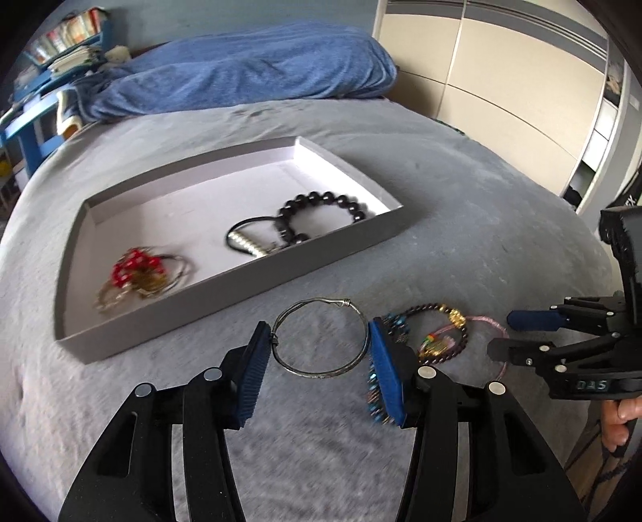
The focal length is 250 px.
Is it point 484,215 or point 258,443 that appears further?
point 484,215

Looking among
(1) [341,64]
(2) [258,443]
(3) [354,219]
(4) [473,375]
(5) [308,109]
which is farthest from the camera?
(1) [341,64]

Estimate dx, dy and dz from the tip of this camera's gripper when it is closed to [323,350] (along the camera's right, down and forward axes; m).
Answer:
(0.002, 0.018, 0.018)

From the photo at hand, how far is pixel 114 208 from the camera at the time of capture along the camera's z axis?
20.8 centimetres

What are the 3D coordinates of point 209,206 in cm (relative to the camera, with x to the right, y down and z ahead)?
(-11.7, -6.2, 23.6)

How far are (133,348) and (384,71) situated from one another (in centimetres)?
113.3

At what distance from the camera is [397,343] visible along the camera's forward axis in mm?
94

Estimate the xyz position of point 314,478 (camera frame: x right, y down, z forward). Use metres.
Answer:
(-0.004, 0.112, 0.094)

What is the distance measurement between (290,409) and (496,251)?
0.910 feet

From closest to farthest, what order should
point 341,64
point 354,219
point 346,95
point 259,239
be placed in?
point 259,239 < point 354,219 < point 341,64 < point 346,95

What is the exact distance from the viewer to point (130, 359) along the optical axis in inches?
4.74

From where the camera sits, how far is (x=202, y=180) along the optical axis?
26.4 cm

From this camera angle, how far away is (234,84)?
0.66m

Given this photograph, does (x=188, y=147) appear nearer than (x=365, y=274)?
No

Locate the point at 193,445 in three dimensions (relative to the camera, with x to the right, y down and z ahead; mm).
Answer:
(-31, 44, 43)

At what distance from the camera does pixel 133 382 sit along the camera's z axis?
0.11m

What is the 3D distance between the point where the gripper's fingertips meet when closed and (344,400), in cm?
4.6

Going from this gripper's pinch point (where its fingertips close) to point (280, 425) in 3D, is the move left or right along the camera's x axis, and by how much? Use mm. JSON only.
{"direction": "left", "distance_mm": 22}

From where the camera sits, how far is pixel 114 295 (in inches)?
5.69

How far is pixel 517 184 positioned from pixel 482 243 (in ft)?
1.21

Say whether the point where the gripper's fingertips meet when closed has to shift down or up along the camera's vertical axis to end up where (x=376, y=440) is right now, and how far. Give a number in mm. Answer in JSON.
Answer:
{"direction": "down", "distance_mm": 64}

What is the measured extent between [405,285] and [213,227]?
7.08 inches

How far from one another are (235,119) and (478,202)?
52.9 cm

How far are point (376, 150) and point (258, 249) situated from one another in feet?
1.08

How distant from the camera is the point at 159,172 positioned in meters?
0.23

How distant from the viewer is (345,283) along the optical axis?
7.41 inches

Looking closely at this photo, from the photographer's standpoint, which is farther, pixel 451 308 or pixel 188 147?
pixel 188 147
